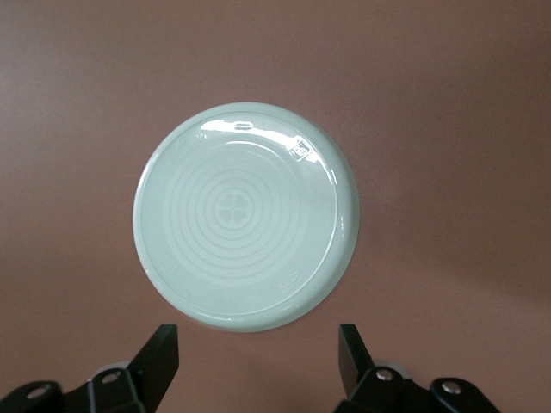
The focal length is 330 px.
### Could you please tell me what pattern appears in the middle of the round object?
Concentric rings

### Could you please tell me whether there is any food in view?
No, there is no food in view.

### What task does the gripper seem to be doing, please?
Approaching a round dish-like object

### If I'm the end effector, what's the offset to the green plate at [246, 217] from my fingertips?
Should be 0.013 meters left, 0.050 meters up and 0.083 meters forward.

